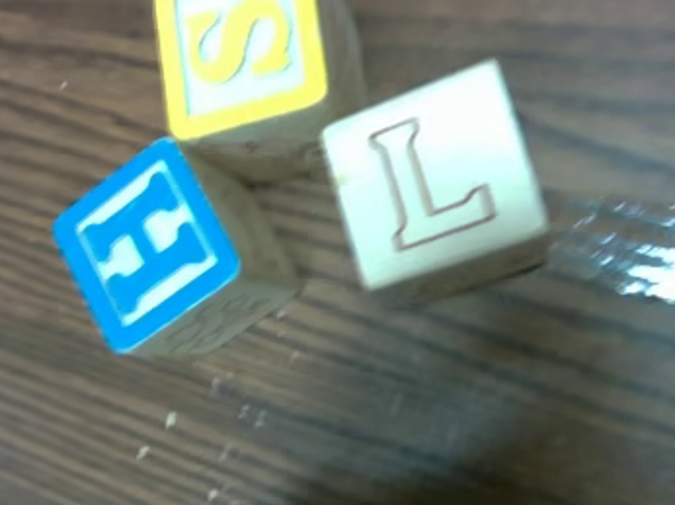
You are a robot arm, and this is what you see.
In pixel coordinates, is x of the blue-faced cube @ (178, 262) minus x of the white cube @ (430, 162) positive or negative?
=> Negative.
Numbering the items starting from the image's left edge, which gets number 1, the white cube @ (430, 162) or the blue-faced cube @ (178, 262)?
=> The blue-faced cube.
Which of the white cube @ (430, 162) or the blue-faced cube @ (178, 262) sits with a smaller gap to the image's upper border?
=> The white cube.
